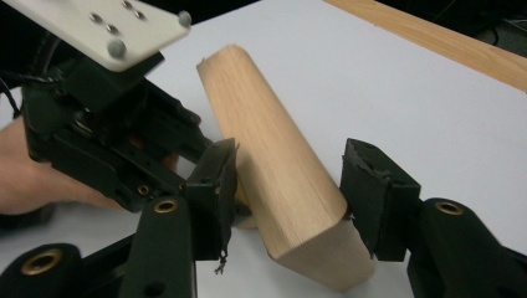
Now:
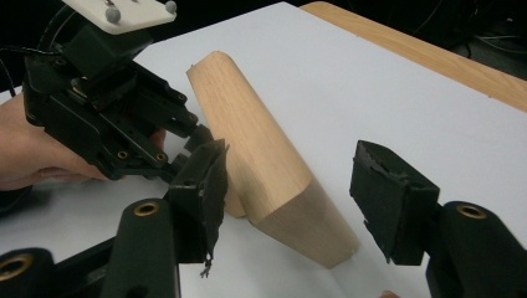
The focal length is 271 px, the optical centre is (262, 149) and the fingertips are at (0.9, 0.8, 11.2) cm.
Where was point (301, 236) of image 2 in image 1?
[321, 266]
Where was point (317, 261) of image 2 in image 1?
[331, 287]
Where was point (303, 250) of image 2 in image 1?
[321, 280]
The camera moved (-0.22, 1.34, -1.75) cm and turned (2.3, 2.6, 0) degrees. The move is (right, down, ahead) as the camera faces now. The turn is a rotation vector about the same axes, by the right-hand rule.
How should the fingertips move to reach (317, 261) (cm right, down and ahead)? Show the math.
Same point in image 1: (331, 287)
Lens distortion: small
Corrected for the turn = (331, 287) rotated by (-2.3, -2.6, 0) degrees = (319, 299)
Shift in y = 299 - 261 = 38 px
Pixels from centre = 299 - 149 = 150 px
Depth = (focal length × move down - pixels from centre × move ahead) / shift = (271 × 1.34 - 150 × (-1.75)) / 38 = (363.14 - (-262.5)) / 38 = 625.64 / 38 = 16.5 cm
Right of the camera = (x - centre x) × depth / focal length = (317 - 262) × 16.5 / 271 = 3.3 cm
Down from the camera = (y - centre y) × depth / focal length = (261 - 149) × 16.5 / 271 = 6.8 cm
Offset = (right, down, depth) - fingertips = (3.3, 6.8, 16.5) - (0.9, 0.8, 11.2) = (2.4, 6.0, 5.3) cm
Between the fingers? no
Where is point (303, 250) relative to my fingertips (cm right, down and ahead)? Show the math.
Same point in image 1: (321, 280)
Lens distortion: small
Corrected for the turn = (321, 280) rotated by (-2.3, -2.6, 0) degrees = (309, 292)
Shift in y = 292 - 250 = 42 px
Pixels from centre = 292 - 149 = 143 px
Depth = (focal length × move down - pixels from centre × move ahead) / shift = (271 × 1.34 - 143 × (-1.75)) / 42 = (363.14 - (-250.25)) / 42 = 613.39 / 42 = 14.6 cm
Right of the camera = (x - centre x) × depth / focal length = (303 - 262) × 14.6 / 271 = 2.2 cm
Down from the camera = (y - centre y) × depth / focal length = (250 - 149) × 14.6 / 271 = 5.4 cm
Offset = (right, down, depth) - fingertips = (2.2, 5.4, 14.6) - (0.9, 0.8, 11.2) = (1.3, 4.6, 3.4) cm
Between the fingers? no
